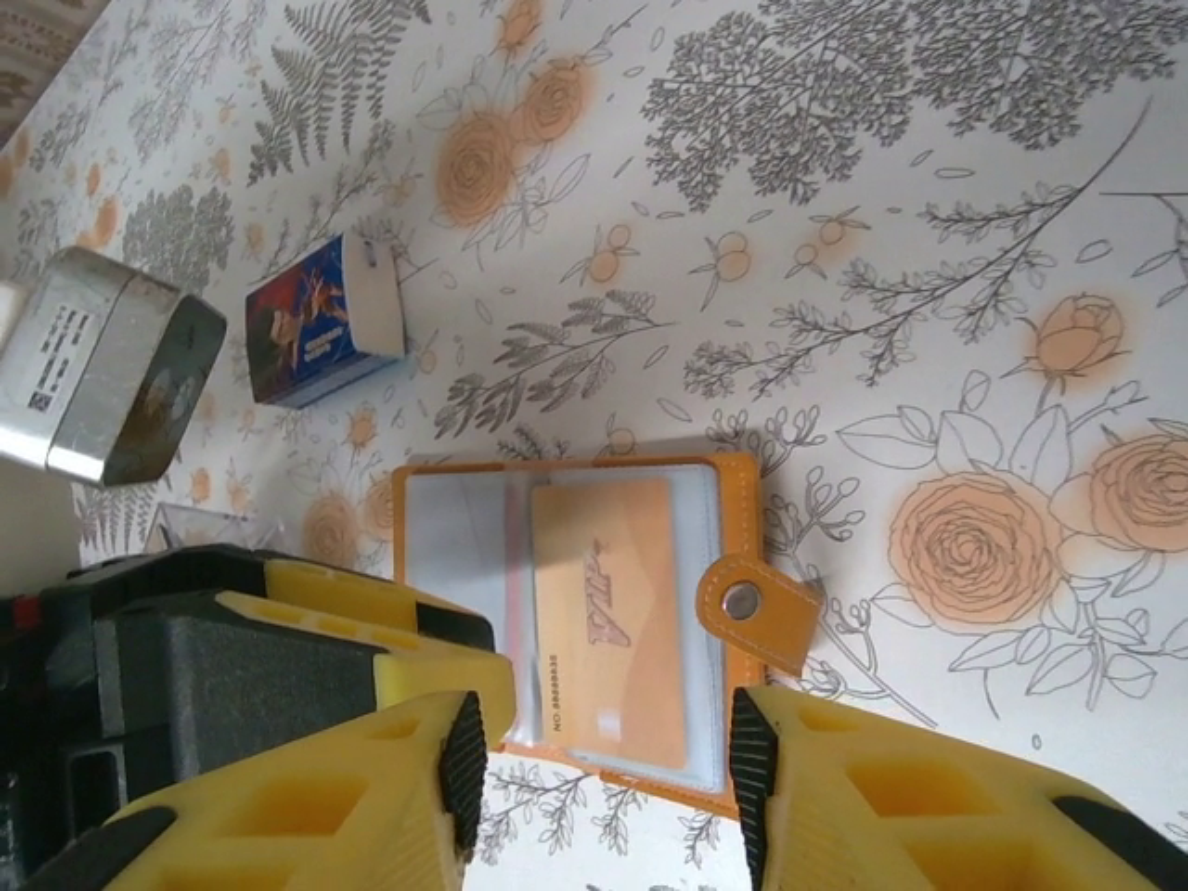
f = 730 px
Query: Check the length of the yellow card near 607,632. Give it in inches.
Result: Best guess, 3.4 inches.
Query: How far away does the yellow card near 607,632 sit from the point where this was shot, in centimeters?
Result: That's 22.7 centimeters.
